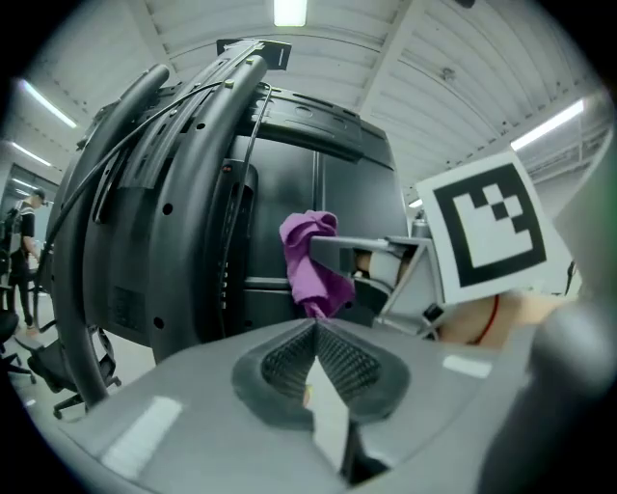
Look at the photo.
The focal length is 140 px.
### Depth estimate for the point at x=432, y=175, please. (in cm) Leave out the unit.
205.8

### Could you tell me how far apart the point at x=374, y=183 and the point at x=432, y=175 really are (cm)? Leave out the unit.
290.2

### what is distance of the point at x=382, y=134 to the camera
(in cm) Leave out the unit.
41.0

### Need depth of the point at x=334, y=262 from the camera. (in cm) Leave out the unit.
12.8

